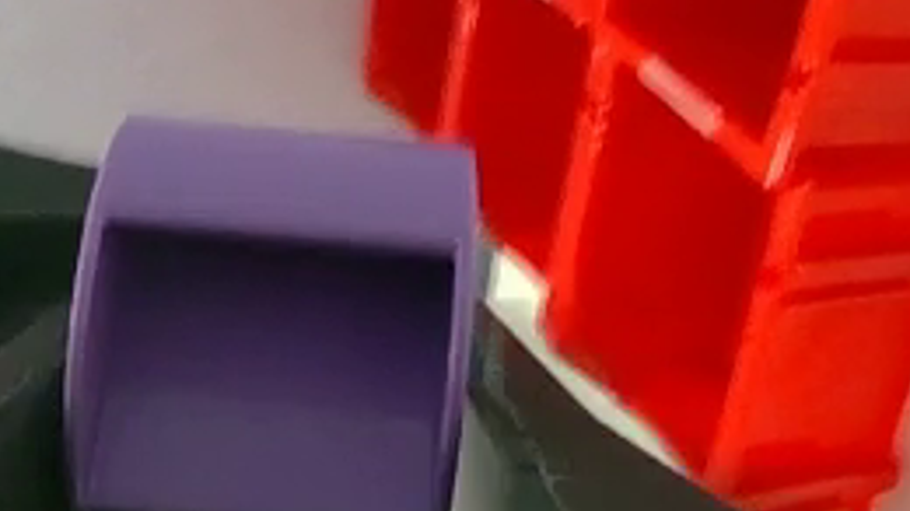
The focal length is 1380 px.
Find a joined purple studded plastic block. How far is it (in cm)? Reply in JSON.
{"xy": [274, 281], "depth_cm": 11.5}
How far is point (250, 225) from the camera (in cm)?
11.1
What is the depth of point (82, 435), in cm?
10.7
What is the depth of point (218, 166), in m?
0.12
